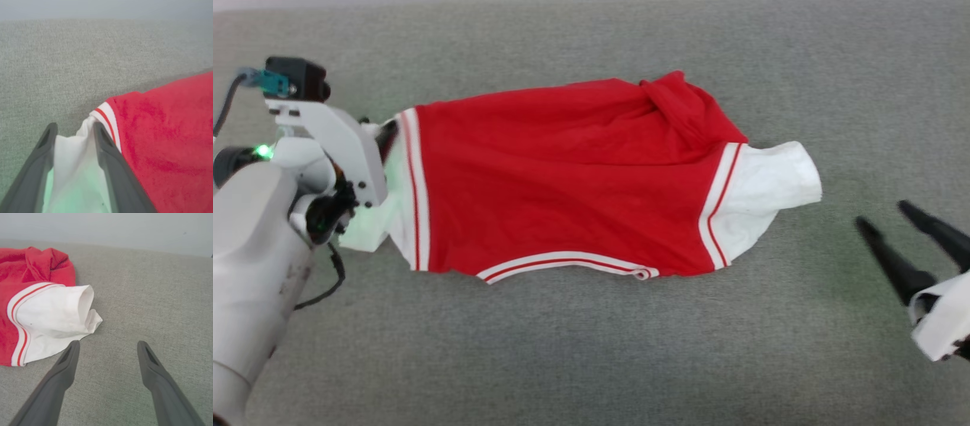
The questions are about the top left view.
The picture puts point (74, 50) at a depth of 193 millimetres.
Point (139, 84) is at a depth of 194 millimetres.
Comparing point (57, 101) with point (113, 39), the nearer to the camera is point (57, 101).
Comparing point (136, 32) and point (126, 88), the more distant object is point (136, 32).
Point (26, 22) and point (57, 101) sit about 141 millimetres from each other.
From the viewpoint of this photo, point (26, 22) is 195 millimetres away.
